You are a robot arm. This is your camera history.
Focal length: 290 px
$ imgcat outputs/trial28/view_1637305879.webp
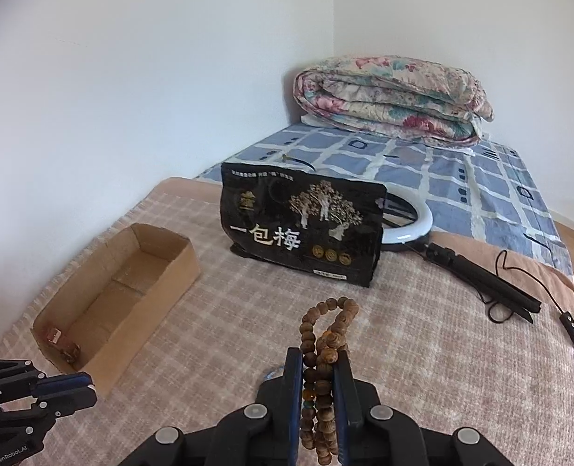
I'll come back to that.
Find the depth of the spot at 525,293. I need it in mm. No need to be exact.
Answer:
About 312 millimetres
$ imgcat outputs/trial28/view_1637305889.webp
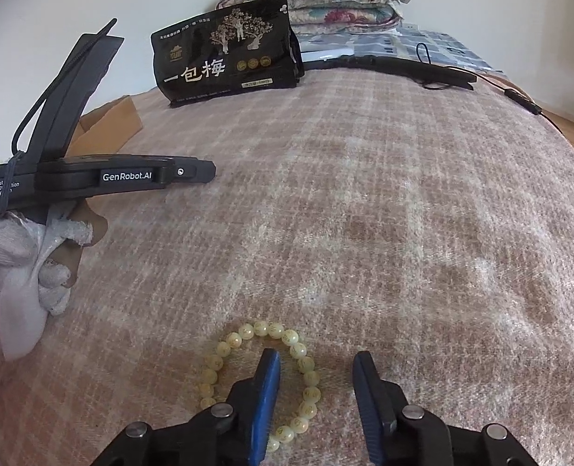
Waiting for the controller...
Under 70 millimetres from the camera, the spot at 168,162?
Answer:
No
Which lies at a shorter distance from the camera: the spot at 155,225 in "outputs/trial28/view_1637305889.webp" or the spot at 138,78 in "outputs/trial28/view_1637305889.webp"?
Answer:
The spot at 155,225 in "outputs/trial28/view_1637305889.webp"
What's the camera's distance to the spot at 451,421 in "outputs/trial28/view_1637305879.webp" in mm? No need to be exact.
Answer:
About 212 millimetres
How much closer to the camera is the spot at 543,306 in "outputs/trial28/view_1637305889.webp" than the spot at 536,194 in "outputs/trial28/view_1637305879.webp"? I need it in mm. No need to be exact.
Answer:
568 millimetres
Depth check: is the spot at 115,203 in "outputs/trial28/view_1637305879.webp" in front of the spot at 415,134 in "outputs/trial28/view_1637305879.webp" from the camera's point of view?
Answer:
Yes
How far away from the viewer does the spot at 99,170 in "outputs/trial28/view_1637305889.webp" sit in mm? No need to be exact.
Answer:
About 127 millimetres
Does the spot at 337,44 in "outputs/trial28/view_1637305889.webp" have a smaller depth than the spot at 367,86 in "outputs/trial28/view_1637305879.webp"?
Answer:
Yes
